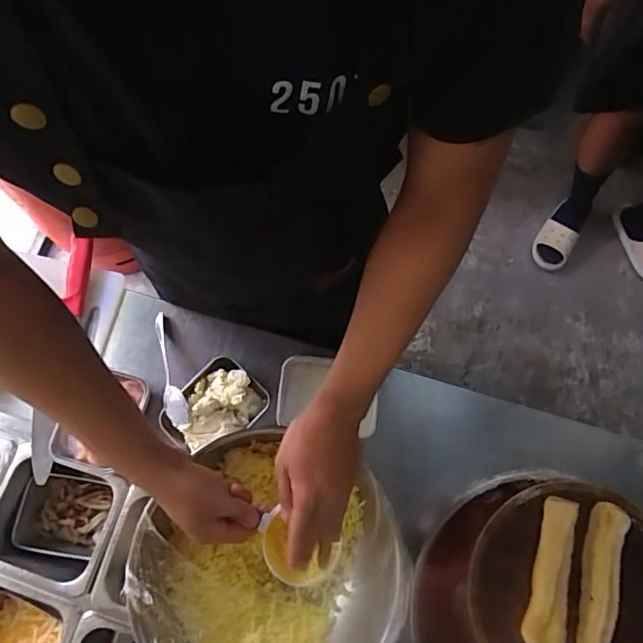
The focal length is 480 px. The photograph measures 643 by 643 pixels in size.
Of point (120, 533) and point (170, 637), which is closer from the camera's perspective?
point (170, 637)

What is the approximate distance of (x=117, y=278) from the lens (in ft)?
2.488

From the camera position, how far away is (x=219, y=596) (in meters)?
0.592

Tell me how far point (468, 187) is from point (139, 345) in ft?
1.783

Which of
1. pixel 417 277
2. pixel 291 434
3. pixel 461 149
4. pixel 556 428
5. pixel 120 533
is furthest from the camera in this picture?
pixel 556 428

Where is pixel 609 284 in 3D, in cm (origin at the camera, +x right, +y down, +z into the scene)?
(95.4, -12.2, 157.4)

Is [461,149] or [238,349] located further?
[238,349]

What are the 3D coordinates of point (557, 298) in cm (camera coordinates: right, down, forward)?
(80.3, -7.8, 162.0)

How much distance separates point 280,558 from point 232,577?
0.320 ft

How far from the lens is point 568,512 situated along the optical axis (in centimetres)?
53.8

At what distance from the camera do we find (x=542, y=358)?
1.511 metres

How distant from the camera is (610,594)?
1.686 ft

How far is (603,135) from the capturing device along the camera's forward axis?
134.0 centimetres

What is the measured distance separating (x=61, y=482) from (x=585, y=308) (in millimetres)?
1549

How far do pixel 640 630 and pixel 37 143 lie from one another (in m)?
0.719

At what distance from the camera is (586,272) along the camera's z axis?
169.1cm

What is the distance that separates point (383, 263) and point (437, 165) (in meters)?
0.110

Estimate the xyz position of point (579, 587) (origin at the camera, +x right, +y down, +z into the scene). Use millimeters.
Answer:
(283, 292, 521)

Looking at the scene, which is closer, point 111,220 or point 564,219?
point 111,220

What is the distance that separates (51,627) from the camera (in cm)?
68.3

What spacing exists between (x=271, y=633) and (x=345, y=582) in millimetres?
110

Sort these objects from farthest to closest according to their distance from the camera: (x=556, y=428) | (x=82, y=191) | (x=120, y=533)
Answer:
(x=556, y=428)
(x=120, y=533)
(x=82, y=191)

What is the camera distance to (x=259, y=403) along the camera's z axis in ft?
2.232
